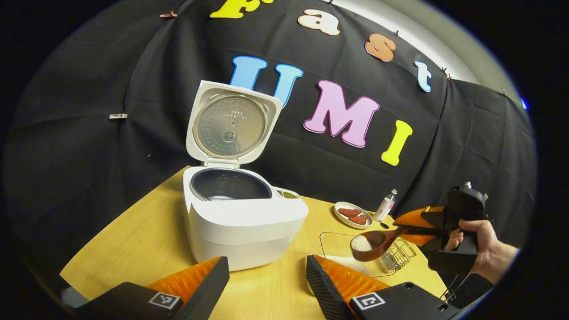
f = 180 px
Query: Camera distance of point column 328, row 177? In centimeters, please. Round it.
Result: Around 92 cm.
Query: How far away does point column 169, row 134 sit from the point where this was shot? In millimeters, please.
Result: It's 759 mm away.
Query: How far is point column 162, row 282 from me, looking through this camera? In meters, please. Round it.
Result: About 0.07 m from the camera.
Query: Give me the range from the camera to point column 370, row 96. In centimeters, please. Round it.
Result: It's 82 cm away.
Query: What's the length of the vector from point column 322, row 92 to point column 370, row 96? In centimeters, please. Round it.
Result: The distance is about 28 cm.
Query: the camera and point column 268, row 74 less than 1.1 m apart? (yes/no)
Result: Yes
